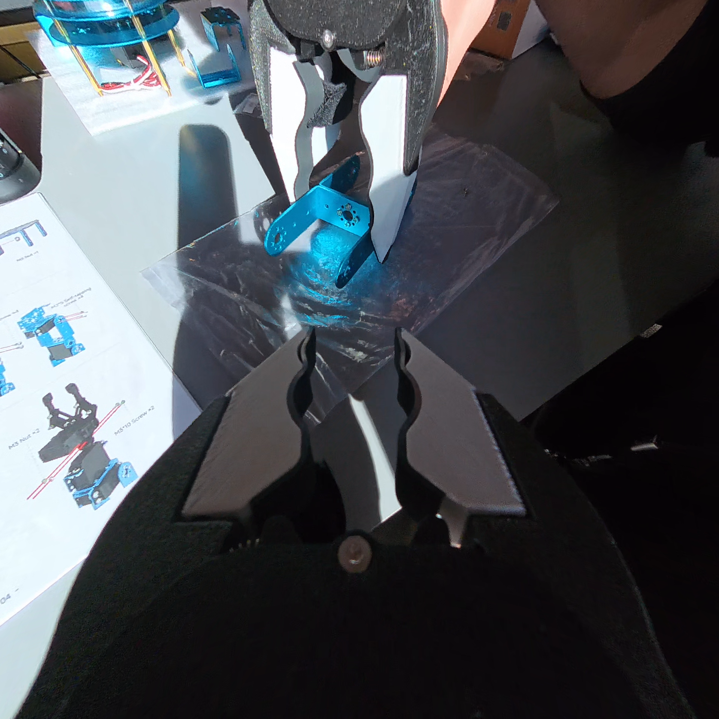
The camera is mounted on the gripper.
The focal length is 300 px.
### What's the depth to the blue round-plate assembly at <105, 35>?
About 0.276 m

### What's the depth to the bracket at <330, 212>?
About 0.228 m

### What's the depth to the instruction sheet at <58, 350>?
About 0.189 m

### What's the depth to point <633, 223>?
About 0.254 m

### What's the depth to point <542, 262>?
About 0.232 m

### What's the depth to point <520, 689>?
About 0.038 m

